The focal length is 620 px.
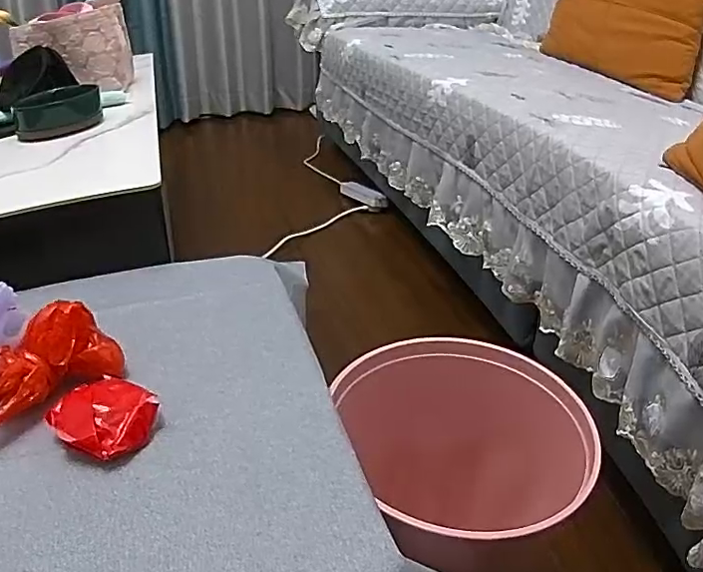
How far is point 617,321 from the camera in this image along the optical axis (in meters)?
0.71

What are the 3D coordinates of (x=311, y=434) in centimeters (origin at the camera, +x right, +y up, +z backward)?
(-2.9, -10.8, -43.8)

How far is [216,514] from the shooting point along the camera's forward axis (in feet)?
1.22

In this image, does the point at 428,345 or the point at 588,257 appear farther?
the point at 588,257

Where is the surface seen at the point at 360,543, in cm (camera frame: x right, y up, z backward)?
(0.8, -15.8, -35.7)

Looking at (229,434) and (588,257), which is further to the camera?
(588,257)

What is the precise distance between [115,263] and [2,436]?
0.863ft

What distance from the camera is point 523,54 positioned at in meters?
1.54

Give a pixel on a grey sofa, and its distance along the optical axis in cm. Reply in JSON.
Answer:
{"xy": [666, 188], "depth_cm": 66.3}

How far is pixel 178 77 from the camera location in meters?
2.27

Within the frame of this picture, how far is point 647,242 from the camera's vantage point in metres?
0.65

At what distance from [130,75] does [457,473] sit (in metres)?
0.96

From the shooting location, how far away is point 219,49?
2.29 metres

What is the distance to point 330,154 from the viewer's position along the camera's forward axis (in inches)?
77.77

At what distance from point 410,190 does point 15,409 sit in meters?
1.00

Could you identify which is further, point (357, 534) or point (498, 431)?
point (498, 431)

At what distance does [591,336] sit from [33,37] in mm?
1060

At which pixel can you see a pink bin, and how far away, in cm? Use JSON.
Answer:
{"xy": [462, 446], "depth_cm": 64.6}

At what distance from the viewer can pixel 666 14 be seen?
3.955ft
